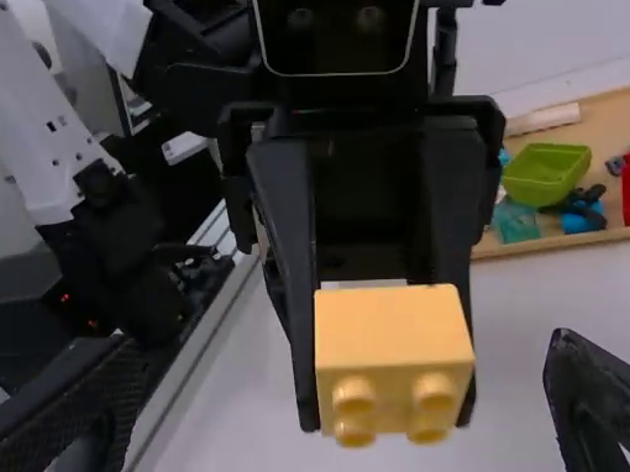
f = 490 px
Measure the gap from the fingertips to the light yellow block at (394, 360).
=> The gap from the gripper tips to the light yellow block at (394, 360) is around 0.4 in.
